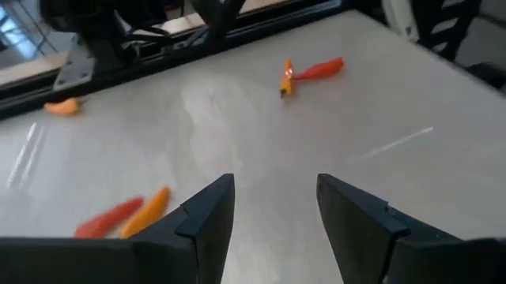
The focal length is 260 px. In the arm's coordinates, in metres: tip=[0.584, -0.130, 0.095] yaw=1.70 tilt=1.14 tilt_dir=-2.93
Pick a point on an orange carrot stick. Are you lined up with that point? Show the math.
Orange carrot stick: pixel (148, 215)
Going straight down, the gripper lands at: (291, 260)
Offset right in the image ≈ -0.106 m
Offset up in the image ≈ 0.036 m
Image right, in the arm's axes = (cos(yaw), sin(yaw)) = (cos(1.70), sin(1.70)) = (-0.129, 0.992)
Image up, in the arm's axes = (-sin(yaw), cos(yaw)) = (-0.992, -0.129)
Move = offset right × image right + offset up × image up = -0.106 × (-0.129, 0.992) + 0.036 × (-0.992, -0.129) = (-0.022, -0.110) m
Target = tip + move = (0.584, -0.130) + (-0.022, -0.110) = (0.562, -0.240) m
Distance to move = √((-0.022)² + (-0.110)²) = 0.112 m
Lined up (within 0.02 m)? 0.112 ≥ 0.02, so no
